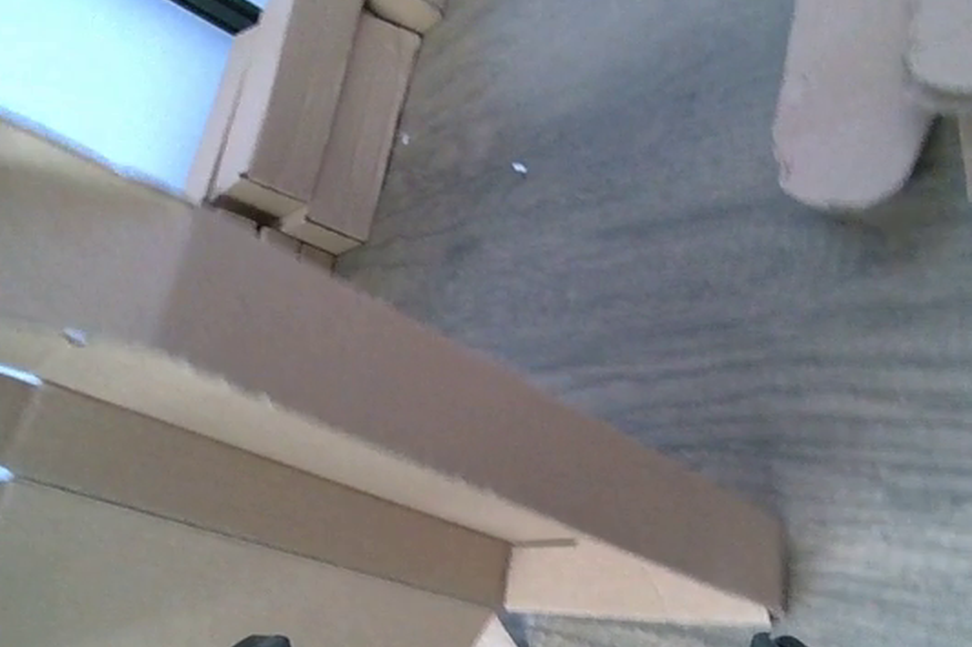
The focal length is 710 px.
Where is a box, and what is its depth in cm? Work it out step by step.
Position in the image: (336, 219)
Opposite edges: (317, 245), (401, 30)
Apparent size = sqrt((401 - 317)^2 + (245 - 30)^2) = 231 px
Actual size: about 18.9 cm
Depth = focal length * actual size / apparent size = 710 * 18.9 / 231 = 58.1 cm
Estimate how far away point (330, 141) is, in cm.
54.7
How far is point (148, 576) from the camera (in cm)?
23.8
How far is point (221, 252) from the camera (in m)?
0.127
